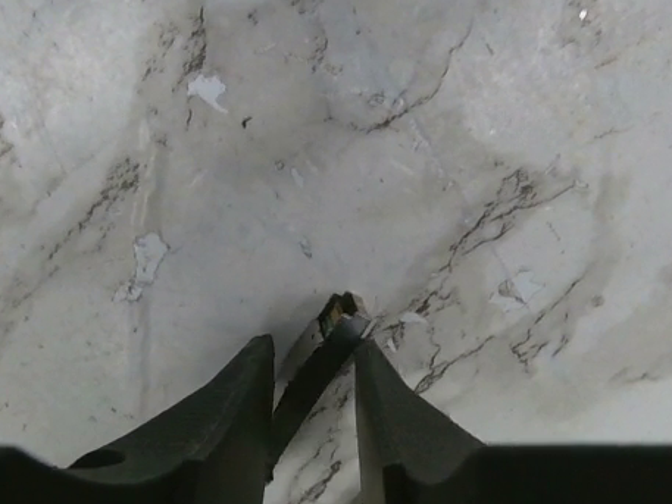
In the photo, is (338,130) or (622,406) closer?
(338,130)

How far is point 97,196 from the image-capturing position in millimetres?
132

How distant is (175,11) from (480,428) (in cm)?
13.8

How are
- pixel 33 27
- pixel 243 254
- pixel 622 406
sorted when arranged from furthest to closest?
pixel 622 406
pixel 243 254
pixel 33 27

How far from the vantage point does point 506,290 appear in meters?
0.156

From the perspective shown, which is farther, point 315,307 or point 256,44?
point 315,307

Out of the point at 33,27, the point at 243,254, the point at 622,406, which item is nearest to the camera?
the point at 33,27

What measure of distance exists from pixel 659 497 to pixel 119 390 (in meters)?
0.141

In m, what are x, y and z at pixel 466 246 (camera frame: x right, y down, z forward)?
(0.034, -0.001, 0.150)

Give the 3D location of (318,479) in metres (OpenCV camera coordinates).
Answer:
(-0.005, 0.068, 0.169)

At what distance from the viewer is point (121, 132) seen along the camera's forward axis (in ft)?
0.421

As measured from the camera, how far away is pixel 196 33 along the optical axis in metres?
0.124

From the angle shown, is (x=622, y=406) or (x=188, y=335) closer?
(x=188, y=335)

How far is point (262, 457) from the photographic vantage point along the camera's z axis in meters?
0.123

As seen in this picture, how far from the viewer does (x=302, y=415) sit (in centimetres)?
15.7

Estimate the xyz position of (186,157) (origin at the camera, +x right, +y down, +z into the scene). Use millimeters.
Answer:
(-34, -21, 132)

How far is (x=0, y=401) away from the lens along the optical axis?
0.145 metres

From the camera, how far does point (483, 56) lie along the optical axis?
134 millimetres

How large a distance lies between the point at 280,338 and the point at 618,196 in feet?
0.318

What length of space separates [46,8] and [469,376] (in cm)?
13.7

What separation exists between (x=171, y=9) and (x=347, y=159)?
0.162 feet

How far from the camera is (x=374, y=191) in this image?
0.142 metres
